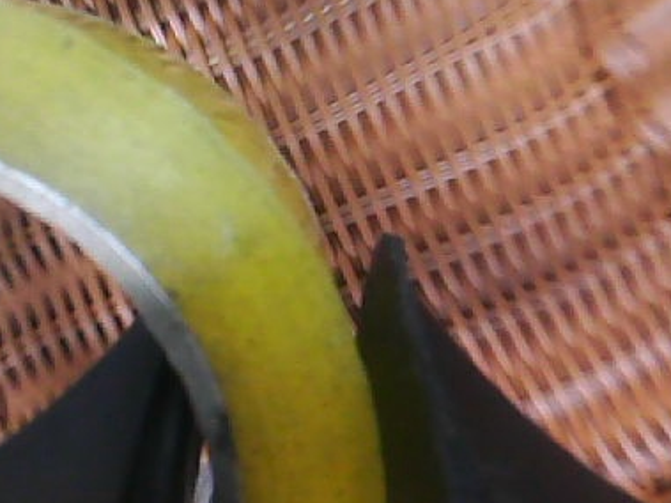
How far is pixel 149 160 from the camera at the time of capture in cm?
8.6

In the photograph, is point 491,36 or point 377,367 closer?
point 377,367

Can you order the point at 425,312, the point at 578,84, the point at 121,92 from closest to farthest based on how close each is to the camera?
the point at 121,92
the point at 425,312
the point at 578,84

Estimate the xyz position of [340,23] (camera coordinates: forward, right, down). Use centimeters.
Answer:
(20.9, 0.1, -5.6)

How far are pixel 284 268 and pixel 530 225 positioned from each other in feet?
0.419

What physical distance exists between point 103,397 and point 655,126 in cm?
15.3

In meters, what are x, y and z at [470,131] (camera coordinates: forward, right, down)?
(0.209, 0.032, -0.029)

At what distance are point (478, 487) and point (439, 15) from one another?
0.153 m

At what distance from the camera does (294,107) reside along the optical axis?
0.692ft

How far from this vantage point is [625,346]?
20.9 cm

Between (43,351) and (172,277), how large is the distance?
14.2 cm

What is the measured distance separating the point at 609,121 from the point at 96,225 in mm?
153

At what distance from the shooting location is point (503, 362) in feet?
0.691

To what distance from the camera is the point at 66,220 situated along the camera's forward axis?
0.085 m

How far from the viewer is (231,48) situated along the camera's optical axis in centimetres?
21.1

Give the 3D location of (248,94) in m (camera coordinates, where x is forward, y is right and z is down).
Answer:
(0.211, -0.021, -0.039)

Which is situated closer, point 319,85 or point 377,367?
point 377,367

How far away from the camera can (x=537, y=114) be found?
8.17 inches

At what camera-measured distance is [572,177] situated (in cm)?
20.8

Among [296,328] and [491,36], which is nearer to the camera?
[296,328]

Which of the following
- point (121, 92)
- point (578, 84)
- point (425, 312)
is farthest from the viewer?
point (578, 84)

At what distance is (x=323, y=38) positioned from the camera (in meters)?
0.209
